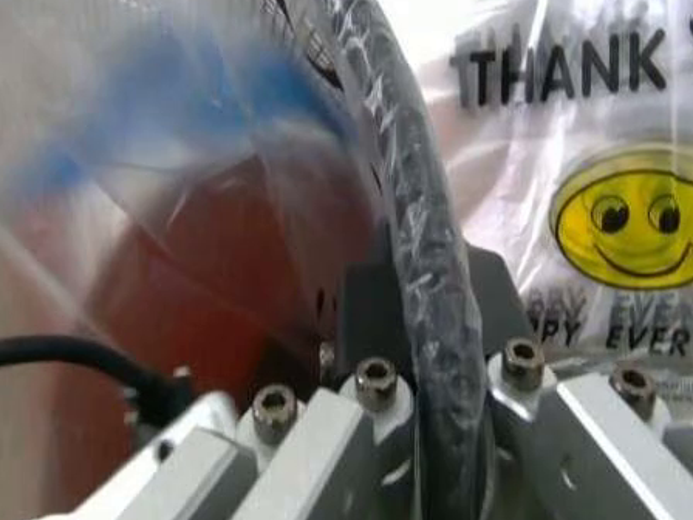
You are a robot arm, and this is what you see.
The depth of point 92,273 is 21 cm.
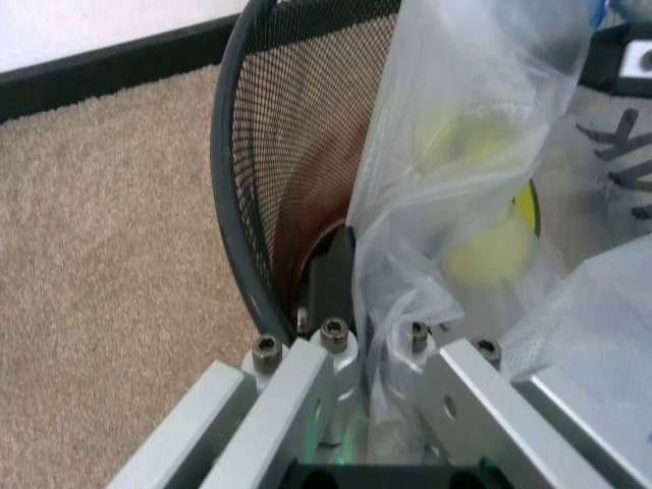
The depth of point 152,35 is 41 cm.
